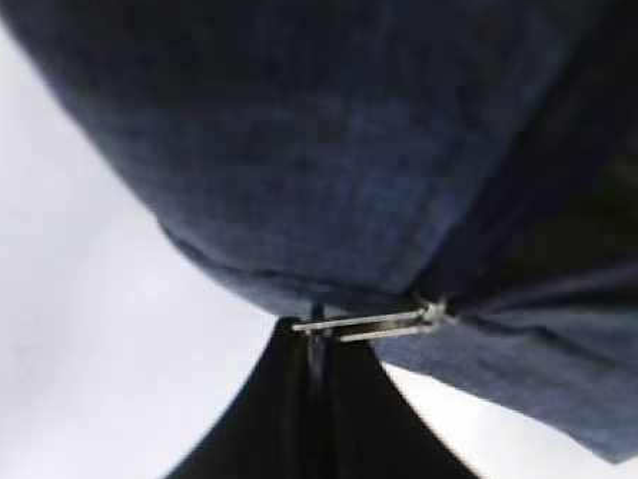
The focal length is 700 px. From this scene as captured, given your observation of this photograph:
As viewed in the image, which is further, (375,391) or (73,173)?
(73,173)

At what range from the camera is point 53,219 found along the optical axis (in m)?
0.22

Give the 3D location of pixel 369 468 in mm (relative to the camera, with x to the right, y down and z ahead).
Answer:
(5, 25, 77)

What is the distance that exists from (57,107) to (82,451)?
106 mm

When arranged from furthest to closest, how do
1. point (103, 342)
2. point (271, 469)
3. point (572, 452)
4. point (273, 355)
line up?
point (103, 342) > point (572, 452) > point (273, 355) > point (271, 469)

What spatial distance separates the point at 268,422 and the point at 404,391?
0.360 ft

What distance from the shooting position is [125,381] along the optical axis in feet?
0.66

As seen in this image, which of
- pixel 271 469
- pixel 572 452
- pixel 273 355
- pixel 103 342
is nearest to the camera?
pixel 271 469

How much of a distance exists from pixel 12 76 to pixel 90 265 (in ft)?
0.23

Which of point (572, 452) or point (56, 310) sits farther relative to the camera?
point (56, 310)

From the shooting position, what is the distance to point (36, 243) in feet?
0.71

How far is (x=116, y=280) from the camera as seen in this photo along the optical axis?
0.21m

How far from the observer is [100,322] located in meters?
0.21

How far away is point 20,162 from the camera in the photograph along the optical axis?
22.2cm

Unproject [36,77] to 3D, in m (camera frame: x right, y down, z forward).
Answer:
(-0.092, -0.053, 0.228)

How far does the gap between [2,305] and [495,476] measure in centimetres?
14.9

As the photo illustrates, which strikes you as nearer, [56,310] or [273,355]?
[273,355]

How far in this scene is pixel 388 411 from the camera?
0.292ft

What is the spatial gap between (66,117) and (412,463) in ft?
0.60

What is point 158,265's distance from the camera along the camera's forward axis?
20.8cm

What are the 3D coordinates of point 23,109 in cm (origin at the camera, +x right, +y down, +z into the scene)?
(-9.5, -4.2, 22.6)

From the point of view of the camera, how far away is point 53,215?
0.22m
